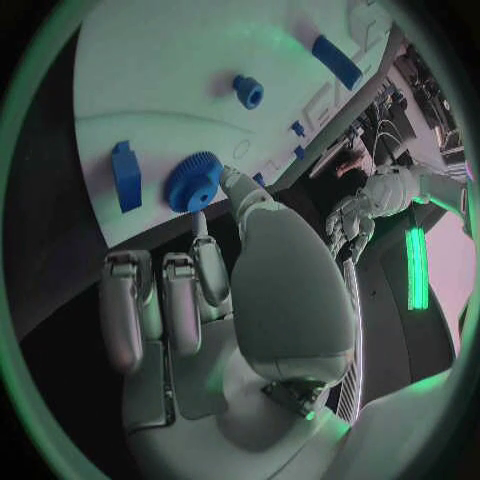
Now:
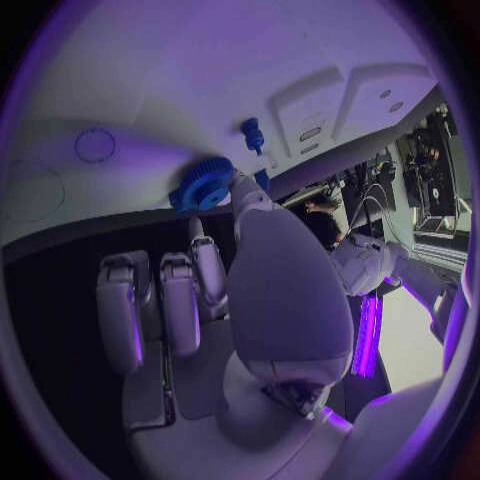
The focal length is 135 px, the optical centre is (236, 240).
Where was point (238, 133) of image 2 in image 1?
[290, 130]
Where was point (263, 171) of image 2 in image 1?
[299, 147]
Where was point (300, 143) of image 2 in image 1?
[318, 121]
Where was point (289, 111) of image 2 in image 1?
[312, 111]
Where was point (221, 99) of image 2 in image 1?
[287, 118]
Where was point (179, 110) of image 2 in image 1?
[273, 127]
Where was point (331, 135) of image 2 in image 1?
[335, 106]
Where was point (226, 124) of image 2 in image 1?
[286, 127]
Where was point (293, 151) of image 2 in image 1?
[315, 125]
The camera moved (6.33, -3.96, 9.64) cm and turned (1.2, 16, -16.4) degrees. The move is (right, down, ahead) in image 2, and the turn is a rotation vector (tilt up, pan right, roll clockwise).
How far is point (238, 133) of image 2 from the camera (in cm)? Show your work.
Match in image 1: (290, 130)
Lens distortion: too large to triangulate
Estimated depth ≈ 9.4 cm
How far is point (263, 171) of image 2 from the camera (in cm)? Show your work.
Match in image 1: (299, 147)
Lens distortion: too large to triangulate
Estimated depth ≈ 18.5 cm
